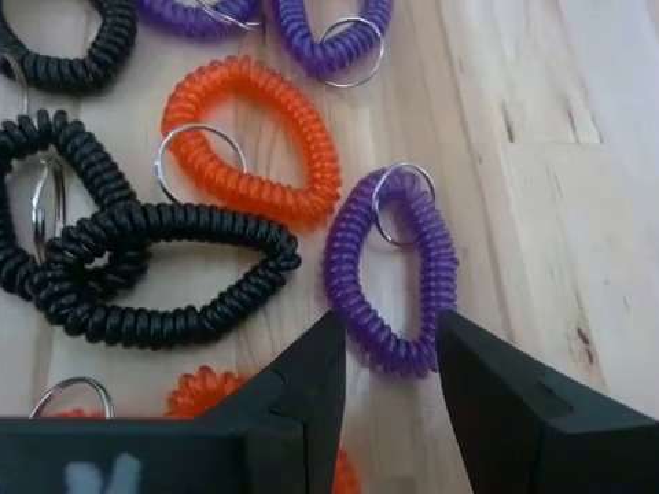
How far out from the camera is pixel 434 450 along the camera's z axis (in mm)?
112

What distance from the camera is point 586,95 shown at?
162 mm

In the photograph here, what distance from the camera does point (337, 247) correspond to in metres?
0.121

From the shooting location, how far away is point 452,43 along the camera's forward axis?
16.1cm

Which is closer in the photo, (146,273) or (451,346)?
(451,346)

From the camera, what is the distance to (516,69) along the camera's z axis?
161mm

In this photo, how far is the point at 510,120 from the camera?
153 millimetres

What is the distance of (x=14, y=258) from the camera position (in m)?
0.107

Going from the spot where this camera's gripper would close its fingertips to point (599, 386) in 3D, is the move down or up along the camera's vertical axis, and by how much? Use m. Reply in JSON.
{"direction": "down", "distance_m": 0.021}

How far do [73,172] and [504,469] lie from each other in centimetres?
12.4

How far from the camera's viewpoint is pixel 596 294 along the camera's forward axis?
134mm

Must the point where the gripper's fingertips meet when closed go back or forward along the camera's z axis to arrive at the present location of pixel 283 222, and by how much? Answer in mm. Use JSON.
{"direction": "forward", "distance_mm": 18}

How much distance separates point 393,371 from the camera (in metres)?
0.116

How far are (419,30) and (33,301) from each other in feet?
0.480

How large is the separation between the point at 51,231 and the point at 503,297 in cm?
12.5

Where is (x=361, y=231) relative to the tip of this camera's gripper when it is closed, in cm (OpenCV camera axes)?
(-0.6, -2.4, 1.5)

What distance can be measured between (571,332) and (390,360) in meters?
0.058

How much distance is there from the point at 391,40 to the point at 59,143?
0.110 m

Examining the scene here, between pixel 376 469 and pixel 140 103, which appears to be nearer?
pixel 376 469

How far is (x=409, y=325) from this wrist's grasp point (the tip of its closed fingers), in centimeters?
1.6

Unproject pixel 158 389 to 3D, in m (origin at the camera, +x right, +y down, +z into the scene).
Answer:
(-0.041, 0.034, 0.108)

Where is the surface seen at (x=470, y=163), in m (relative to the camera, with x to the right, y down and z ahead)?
(0.046, -0.027, 0.144)

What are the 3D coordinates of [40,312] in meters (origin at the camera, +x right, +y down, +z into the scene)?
(-0.070, 0.016, 0.110)

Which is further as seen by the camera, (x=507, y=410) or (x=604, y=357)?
(x=604, y=357)

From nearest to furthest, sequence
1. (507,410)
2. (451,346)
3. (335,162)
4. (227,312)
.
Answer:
1. (507,410)
2. (451,346)
3. (227,312)
4. (335,162)

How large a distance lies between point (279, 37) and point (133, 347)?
0.346ft

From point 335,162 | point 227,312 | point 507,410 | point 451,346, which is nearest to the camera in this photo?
point 507,410
